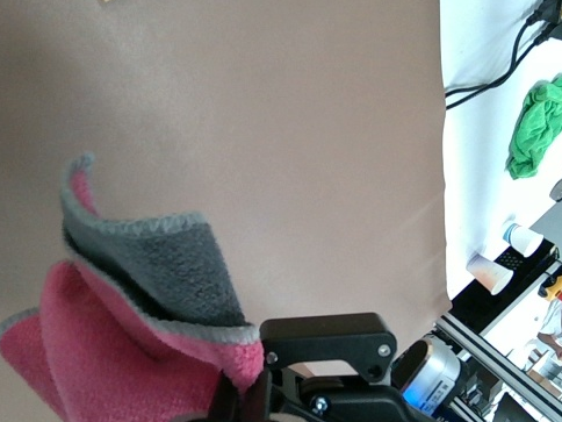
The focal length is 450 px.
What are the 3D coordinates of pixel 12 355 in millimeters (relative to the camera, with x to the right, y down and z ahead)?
(-110, 59, 177)

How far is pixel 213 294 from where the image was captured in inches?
5.34

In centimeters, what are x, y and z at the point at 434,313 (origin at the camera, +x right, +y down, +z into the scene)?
(38.4, 25.5, 111.3)

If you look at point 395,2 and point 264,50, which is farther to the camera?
point 395,2

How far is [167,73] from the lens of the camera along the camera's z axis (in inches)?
15.49

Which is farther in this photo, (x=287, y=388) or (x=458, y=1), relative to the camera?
(x=458, y=1)

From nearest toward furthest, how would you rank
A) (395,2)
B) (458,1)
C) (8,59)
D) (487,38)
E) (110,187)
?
(8,59)
(110,187)
(395,2)
(458,1)
(487,38)

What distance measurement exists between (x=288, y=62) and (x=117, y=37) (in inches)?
6.90

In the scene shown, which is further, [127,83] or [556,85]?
[556,85]

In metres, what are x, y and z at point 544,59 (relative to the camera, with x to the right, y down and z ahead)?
(0.444, -0.254, 0.781)

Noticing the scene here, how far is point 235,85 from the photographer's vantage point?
0.441 m

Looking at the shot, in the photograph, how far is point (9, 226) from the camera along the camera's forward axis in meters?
0.372

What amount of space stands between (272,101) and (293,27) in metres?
0.074

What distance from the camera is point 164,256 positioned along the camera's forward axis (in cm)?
12.7

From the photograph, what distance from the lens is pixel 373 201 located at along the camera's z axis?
0.689 m

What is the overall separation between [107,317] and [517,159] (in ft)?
3.006

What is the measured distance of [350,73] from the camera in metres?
0.529

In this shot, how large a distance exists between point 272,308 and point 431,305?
55.0 centimetres

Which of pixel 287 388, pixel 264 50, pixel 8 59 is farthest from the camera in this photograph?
pixel 264 50

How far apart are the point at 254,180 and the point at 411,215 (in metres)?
0.368

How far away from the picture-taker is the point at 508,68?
0.724 meters

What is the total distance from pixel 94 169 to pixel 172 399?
0.950ft

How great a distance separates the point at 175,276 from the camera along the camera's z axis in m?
0.131
